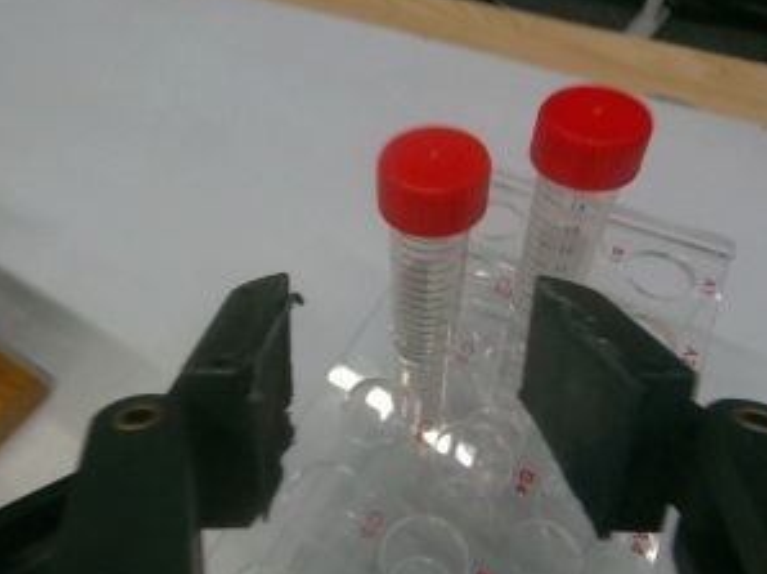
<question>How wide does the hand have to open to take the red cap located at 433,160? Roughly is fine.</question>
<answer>2 cm</answer>
